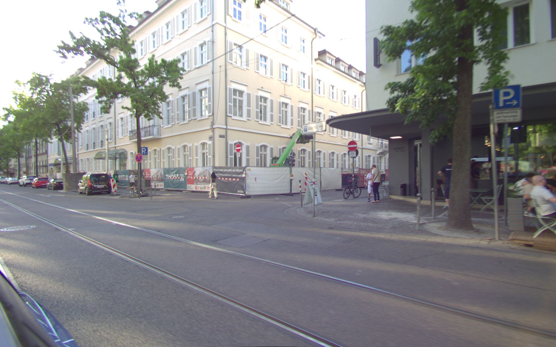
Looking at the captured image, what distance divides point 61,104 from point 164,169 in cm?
1657

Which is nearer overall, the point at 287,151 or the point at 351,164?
the point at 287,151

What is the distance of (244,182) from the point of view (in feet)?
59.7

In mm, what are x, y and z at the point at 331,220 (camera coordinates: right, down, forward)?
(1853, 1492, 9223)

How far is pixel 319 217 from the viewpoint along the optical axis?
994 centimetres

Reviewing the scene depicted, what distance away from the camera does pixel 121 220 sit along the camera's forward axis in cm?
1000

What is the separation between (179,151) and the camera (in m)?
24.6

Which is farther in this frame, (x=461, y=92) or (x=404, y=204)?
(x=404, y=204)

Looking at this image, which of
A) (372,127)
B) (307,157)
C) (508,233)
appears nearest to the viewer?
(508,233)

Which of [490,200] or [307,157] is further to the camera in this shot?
[307,157]

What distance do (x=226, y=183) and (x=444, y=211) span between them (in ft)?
42.9

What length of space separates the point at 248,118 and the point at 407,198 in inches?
553

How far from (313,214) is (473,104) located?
586 cm

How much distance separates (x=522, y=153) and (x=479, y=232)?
5.22m

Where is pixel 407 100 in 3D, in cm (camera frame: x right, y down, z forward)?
(336, -177, 723)

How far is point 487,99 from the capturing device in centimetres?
856

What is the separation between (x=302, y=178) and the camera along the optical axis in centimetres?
2066

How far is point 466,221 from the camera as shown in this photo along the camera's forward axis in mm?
7247

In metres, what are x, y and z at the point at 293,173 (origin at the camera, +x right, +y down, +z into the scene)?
(1.59, 0.11, 23.36)

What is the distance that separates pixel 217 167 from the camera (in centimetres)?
2103

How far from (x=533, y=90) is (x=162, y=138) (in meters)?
25.2

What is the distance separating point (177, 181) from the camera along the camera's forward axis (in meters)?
23.7

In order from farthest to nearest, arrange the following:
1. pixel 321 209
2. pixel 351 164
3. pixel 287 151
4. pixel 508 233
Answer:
pixel 351 164, pixel 287 151, pixel 321 209, pixel 508 233
